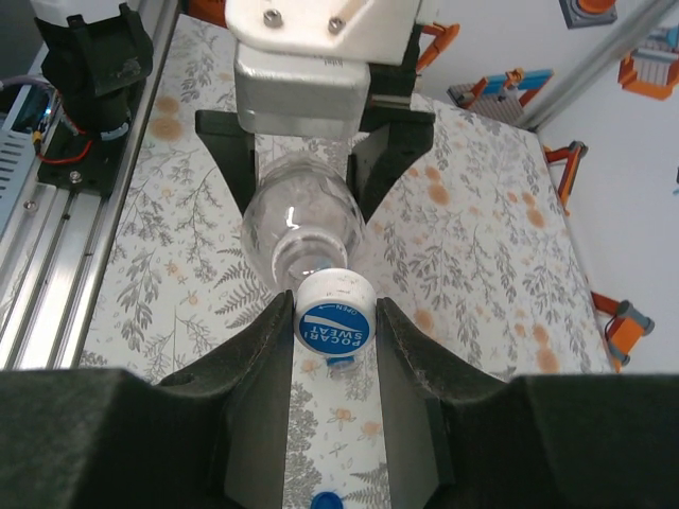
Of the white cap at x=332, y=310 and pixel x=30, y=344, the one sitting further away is pixel x=30, y=344.
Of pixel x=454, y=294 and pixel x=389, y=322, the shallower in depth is pixel x=389, y=322.
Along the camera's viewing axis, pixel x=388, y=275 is 0.554 m out.
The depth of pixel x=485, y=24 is 0.728 m.
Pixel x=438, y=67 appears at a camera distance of 0.805 m.
